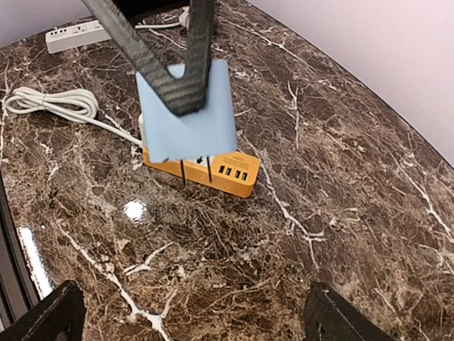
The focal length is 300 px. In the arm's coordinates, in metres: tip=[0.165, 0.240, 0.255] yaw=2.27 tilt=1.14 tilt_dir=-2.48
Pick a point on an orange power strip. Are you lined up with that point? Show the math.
Orange power strip: at (235, 170)
Going straight down, the gripper lands at: (179, 339)
Gap right in the picture ≈ 0.069 m
Gap up in the picture ≈ 0.207 m
Picture right, in the arm's axes = (cos(yaw), sin(yaw)) = (cos(2.27), sin(2.27)) = (-0.644, 0.765)
Picture up, in the arm's axes = (-sin(yaw), cos(yaw)) = (-0.765, -0.644)
Move = gap right * picture right + gap up * picture up = 0.069 * (-0.644, 0.765) + 0.207 * (-0.765, -0.644) = (-0.203, -0.081) m
Target = tip + move = (0.165, 0.240) + (-0.203, -0.081) = (-0.038, 0.159) m
Distance to move = sqrt((-0.203)^2 + (-0.081)^2) = 0.219 m
Lined up (within 0.02 m)? 0.219 >= 0.02, so no
